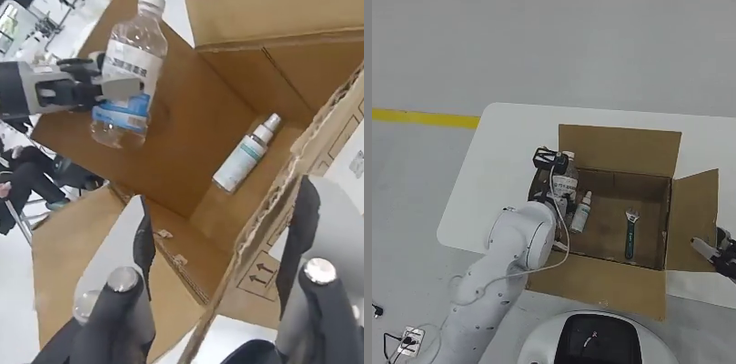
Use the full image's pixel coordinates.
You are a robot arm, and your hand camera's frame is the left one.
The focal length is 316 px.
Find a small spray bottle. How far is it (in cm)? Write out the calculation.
Location: (247, 155)
Endpoints: (220, 188), (278, 115)
Size in pixels = √((278 - 220)² + (188 - 115)²) = 93 px
Real size ≈ 13.7 cm
Distance = focal length · real size / size in pixels = 316 · 13.7 / 93 = 46.6 cm
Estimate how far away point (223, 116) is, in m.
0.489
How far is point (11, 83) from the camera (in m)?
0.303
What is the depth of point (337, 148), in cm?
21.5
